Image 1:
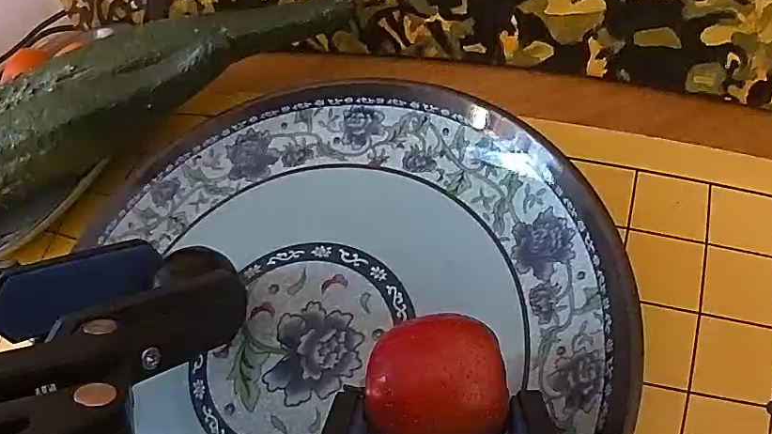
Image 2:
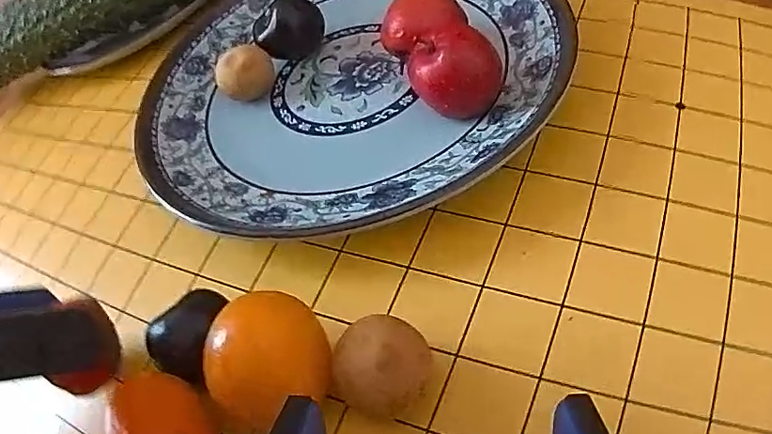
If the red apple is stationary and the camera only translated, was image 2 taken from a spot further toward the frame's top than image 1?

no

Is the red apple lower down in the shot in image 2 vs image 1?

no

